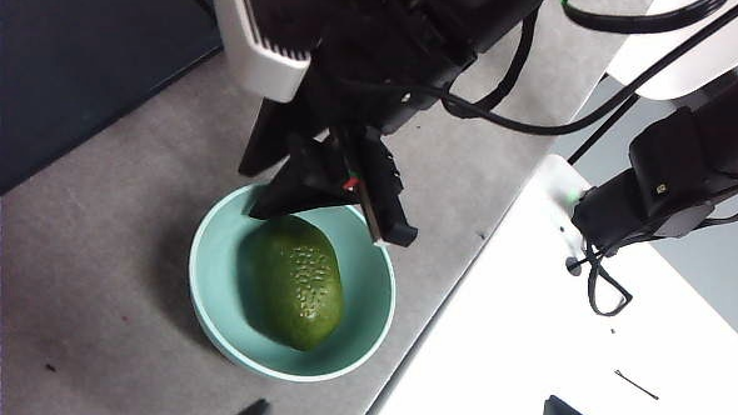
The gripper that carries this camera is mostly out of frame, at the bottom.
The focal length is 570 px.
For alignment with the bowl near <220, 300>, the direction of travel is left.
Along the gripper's pointing direction, the bowl near <220, 300> lies ahead of the fingertips by 21.2 cm.
